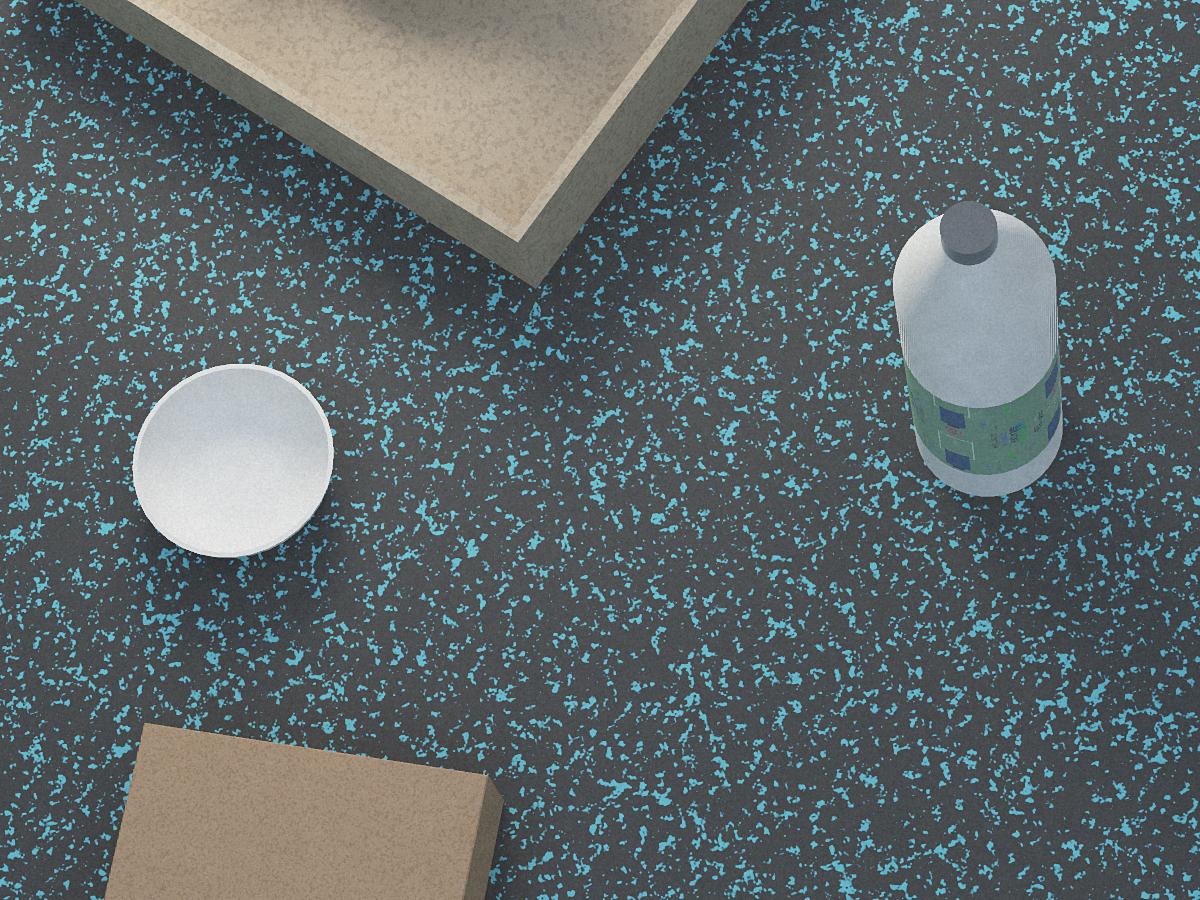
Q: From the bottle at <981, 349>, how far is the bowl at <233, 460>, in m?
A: 0.52 meters
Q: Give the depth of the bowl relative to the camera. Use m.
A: 2.34 meters
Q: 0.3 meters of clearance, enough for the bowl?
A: yes
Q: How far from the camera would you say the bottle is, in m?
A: 2.05 meters
